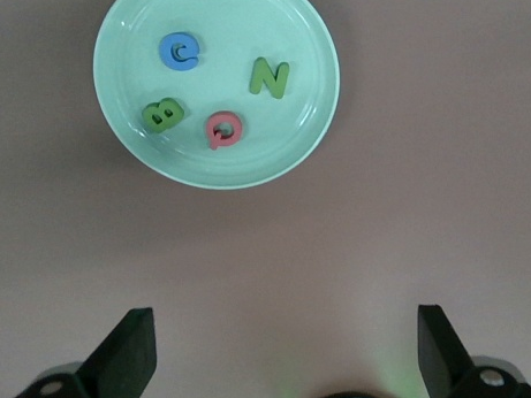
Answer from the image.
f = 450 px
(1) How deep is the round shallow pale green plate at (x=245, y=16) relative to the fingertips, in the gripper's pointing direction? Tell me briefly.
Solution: 21.8 centimeters or so.
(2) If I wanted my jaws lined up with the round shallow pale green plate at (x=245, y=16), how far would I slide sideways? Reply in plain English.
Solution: Roughly 4.4 centimeters to the left for the round shallow pale green plate at (x=245, y=16).
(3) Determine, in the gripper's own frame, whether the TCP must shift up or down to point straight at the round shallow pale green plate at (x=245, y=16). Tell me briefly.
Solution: The gripper should go up.
